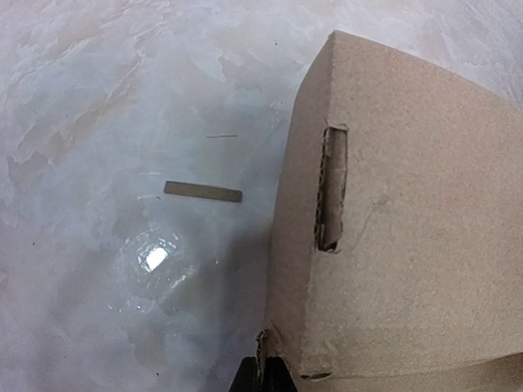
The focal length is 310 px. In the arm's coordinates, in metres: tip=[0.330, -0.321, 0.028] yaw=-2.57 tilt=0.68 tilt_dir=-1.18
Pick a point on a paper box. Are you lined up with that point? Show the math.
Paper box: pixel (403, 301)
Spot straight below the gripper: (254, 355)
Error right in the image ≈ 0.031 m
Error up in the image ≈ 0.022 m
Image right, in the arm's axes = (cos(yaw), sin(yaw)) = (cos(-2.57), sin(-2.57)) = (-0.841, -0.541)
Image up, in the arm's axes = (-sin(yaw), cos(yaw)) = (0.541, -0.841)
Move = error right × image right + error up × image up = 0.031 × (-0.841, -0.541) + 0.022 × (0.541, -0.841) = (-0.014, -0.035) m
New position = tip + move = (0.330, -0.321) + (-0.014, -0.035) = (0.316, -0.356) m
Length of the move = √((-0.014)² + (-0.035)²) = 0.038 m
Lined up (within 0.02 m)? 0.038 ≥ 0.02, so no
